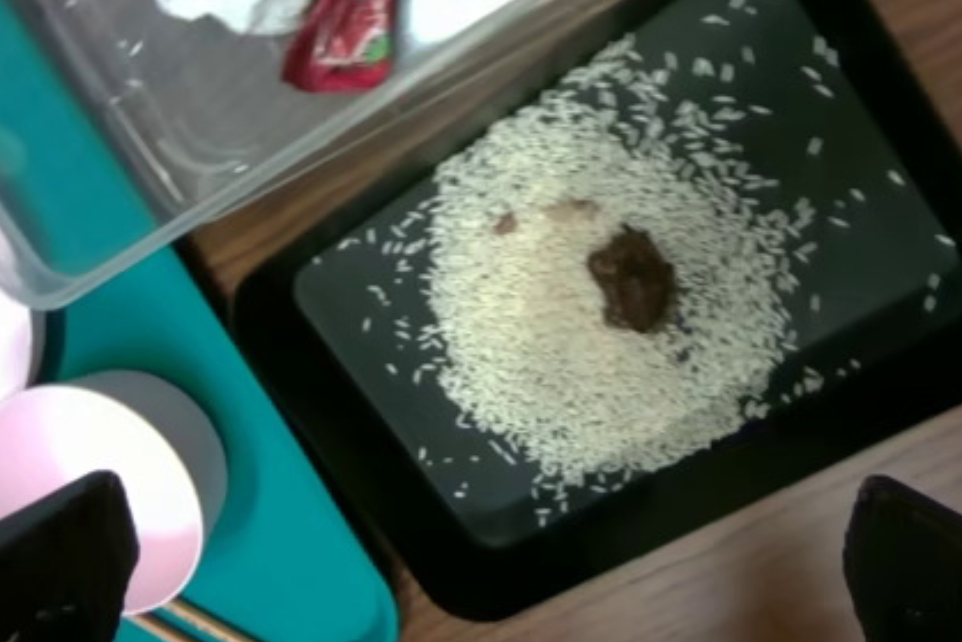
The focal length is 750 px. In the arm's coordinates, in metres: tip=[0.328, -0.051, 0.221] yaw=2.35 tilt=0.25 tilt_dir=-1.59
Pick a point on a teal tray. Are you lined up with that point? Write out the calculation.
Teal tray: at (291, 585)
Spot straight below the gripper: (584, 191)
Error right in the image ≈ -0.146 m
Error up in the image ≈ -0.218 m
Image right, in the arm's axes = (cos(yaw), sin(yaw)) = (cos(2.35), sin(2.35)) = (-0.703, 0.711)
Image up, in the arm's axes = (-sin(yaw), cos(yaw)) = (-0.711, -0.703)
Move = error right · image right + error up · image up = -0.146 · (-0.703, 0.711) + (-0.218) · (-0.711, -0.703) = (0.258, 0.049) m
Goal = tip + move = (0.328, -0.051) + (0.258, 0.049) = (0.586, -0.002) m
Distance to move = √(0.258² + 0.049²) = 0.263 m
Lined up (within 0.02 m)? 0.263 ≥ 0.02, so no
